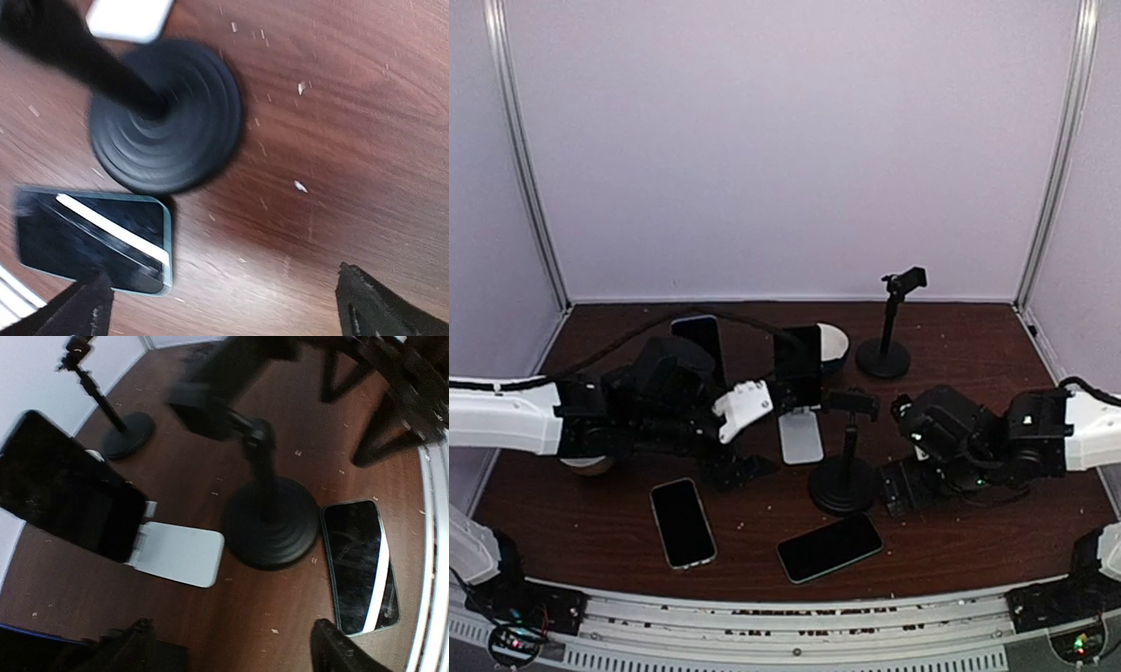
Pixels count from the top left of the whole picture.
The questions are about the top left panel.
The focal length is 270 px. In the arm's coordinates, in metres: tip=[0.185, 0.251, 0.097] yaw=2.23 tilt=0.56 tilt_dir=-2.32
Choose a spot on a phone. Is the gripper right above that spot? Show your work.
Phone: pixel (90, 239)
Spot straight below the gripper: (237, 239)
Offset right in the picture ≈ -0.108 m
Offset up in the picture ≈ -0.004 m
Picture right, in the arm's axes = (cos(yaw), sin(yaw)) = (cos(2.23), sin(2.23)) = (-0.612, 0.790)
Picture up, in the arm's axes = (-sin(yaw), cos(yaw)) = (-0.790, -0.612)
Move = offset right × picture right + offset up × picture up = -0.108 × (-0.612, 0.790) + (-0.004) × (-0.790, -0.612) = (0.069, -0.083) m
New position = tip + move = (0.185, 0.251) + (0.069, -0.083) = (0.254, 0.168) m
Distance to move = √(0.069² + (-0.083)²) = 0.108 m
Lined up (within 0.02 m)? 0.108 ≥ 0.02, so no
